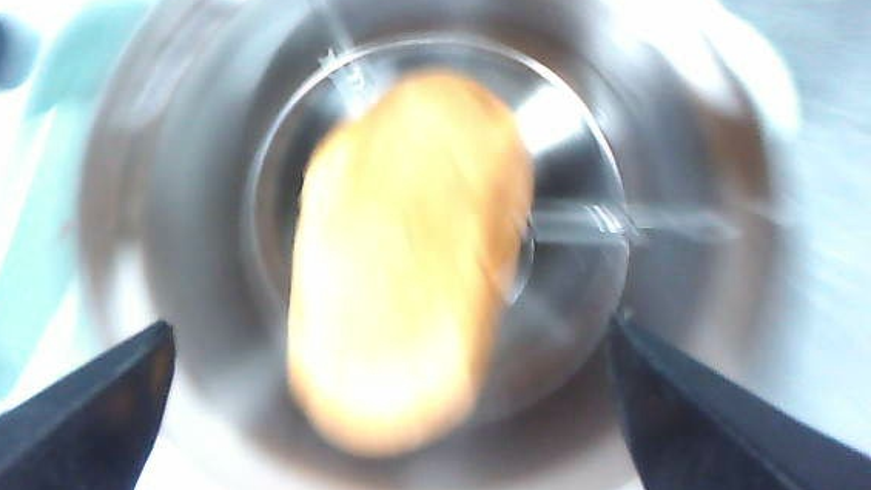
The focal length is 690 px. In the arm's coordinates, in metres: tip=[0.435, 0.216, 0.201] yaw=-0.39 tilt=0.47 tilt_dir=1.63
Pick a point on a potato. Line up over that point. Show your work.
Potato: at (409, 255)
Going straight down, the gripper lands at: (422, 316)
Error right in the image ≈ -0.003 m
Error up in the image ≈ 0.014 m
Image right, in the arm's axes = (cos(yaw), sin(yaw)) = (cos(-0.39), sin(-0.39)) = (0.925, -0.380)
Image up, in the arm's axes = (-sin(yaw), cos(yaw)) = (0.380, 0.925)
Move = error right × image right + error up × image up = -0.003 × (0.925, -0.380) + 0.014 × (0.380, 0.925) = (0.003, 0.014) m
Goal = tip + move = (0.435, 0.216) + (0.003, 0.014) = (0.438, 0.230) m
Length of the move = √(0.003² + 0.014²) = 0.014 m
Lined up already (within 0.02 m)? 0.014 < 0.02, so yes
